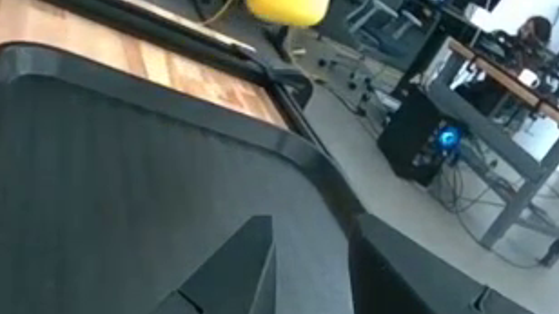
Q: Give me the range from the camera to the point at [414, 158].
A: 344.9 centimetres
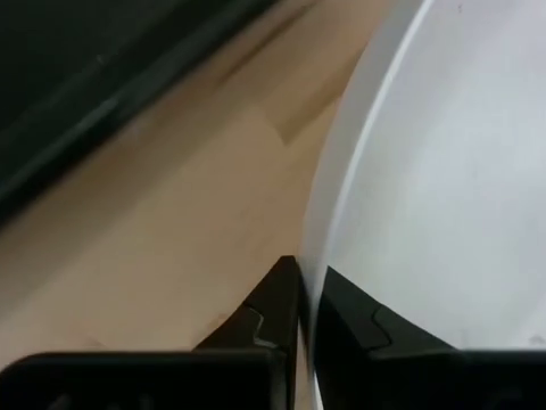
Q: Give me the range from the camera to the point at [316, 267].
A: 8.6 centimetres
